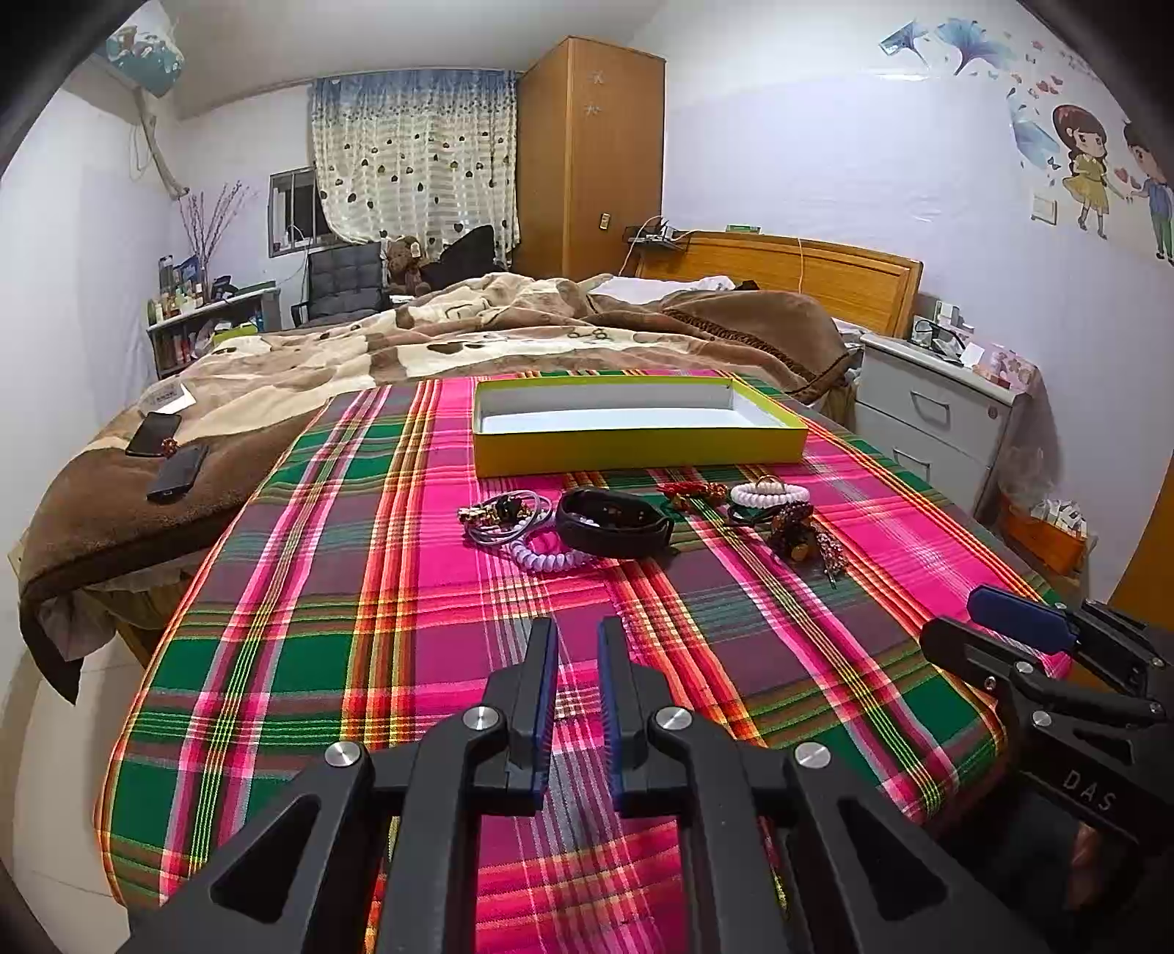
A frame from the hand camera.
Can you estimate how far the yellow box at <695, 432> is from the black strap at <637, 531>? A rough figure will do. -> 132 mm
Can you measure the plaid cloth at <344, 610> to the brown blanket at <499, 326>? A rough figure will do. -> It's about 1140 mm.
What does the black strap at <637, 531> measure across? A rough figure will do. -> I'd estimate 64 mm.
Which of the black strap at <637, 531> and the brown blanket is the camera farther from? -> Probably the brown blanket.
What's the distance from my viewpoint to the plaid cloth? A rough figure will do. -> Somewhere near 200 mm.
